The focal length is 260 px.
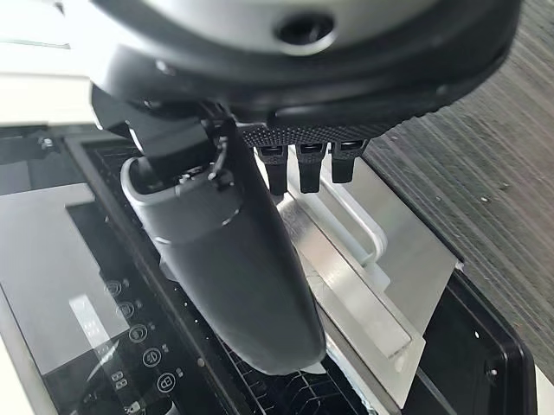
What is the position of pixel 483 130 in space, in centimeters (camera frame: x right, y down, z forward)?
(43.4, -18.0, 54.7)

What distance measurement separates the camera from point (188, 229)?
0.061 metres

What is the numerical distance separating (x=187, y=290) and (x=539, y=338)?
83.5cm

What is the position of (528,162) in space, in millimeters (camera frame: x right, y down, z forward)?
(503, -107, 517)

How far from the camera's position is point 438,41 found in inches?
1.62

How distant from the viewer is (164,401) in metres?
0.219

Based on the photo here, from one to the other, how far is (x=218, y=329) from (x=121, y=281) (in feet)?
0.745

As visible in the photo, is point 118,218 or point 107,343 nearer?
point 107,343

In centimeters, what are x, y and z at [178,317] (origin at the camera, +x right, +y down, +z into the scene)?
(-10.2, 10.5, 26.8)

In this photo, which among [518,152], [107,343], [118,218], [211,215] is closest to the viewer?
[211,215]

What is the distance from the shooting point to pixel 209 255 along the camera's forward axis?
0.211 ft

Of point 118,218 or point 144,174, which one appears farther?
point 118,218

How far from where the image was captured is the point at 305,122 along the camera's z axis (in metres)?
0.058

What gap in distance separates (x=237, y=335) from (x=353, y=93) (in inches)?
2.87

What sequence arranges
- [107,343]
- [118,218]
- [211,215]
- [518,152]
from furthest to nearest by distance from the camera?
[518,152] → [118,218] → [107,343] → [211,215]

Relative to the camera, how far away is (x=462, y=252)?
0.628m

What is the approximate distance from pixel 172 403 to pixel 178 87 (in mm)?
263

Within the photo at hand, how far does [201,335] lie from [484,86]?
68.5 centimetres

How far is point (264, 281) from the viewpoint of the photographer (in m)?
0.072

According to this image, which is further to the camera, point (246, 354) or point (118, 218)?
point (118, 218)

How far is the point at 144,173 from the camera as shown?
6.2 cm

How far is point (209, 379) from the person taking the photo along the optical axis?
9.79 inches

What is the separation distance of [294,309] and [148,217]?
0.163 feet
